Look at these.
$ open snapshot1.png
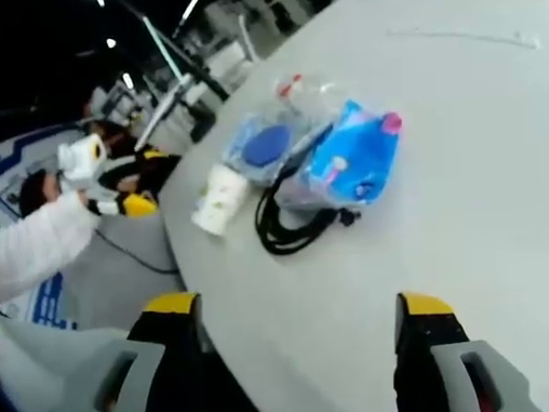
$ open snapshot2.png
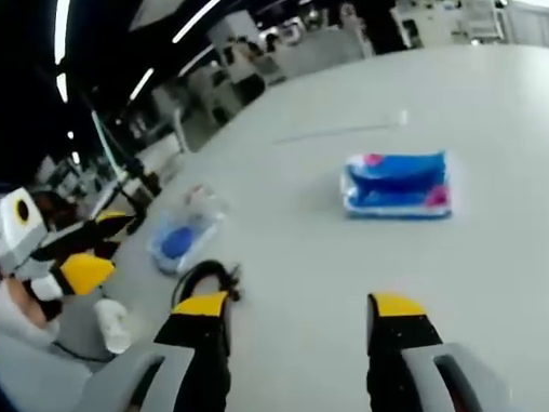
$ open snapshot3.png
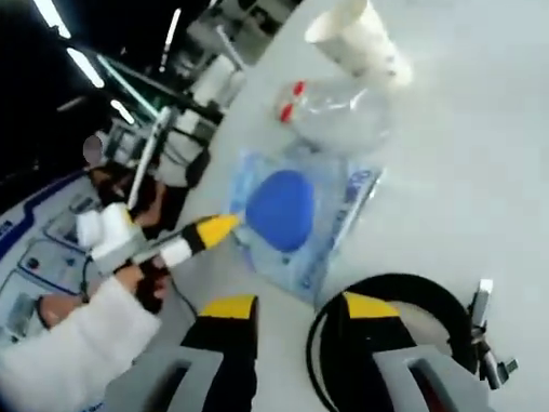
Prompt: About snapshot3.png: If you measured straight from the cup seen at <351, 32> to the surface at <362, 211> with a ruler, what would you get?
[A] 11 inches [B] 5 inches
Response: [B] 5 inches

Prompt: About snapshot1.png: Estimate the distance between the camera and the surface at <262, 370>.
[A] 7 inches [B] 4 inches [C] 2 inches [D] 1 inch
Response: [A] 7 inches

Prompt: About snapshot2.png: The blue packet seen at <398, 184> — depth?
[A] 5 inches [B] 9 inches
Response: [B] 9 inches

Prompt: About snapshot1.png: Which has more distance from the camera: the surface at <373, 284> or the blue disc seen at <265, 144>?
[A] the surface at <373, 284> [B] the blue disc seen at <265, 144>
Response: [B] the blue disc seen at <265, 144>

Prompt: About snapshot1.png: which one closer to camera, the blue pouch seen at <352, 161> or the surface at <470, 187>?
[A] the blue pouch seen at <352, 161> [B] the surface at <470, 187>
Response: [B] the surface at <470, 187>

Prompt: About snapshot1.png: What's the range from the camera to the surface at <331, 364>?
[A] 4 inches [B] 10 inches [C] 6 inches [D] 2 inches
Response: [C] 6 inches

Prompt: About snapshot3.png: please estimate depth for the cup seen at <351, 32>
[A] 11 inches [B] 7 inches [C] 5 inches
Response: [C] 5 inches

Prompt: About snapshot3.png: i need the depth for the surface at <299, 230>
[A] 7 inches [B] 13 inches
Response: [A] 7 inches

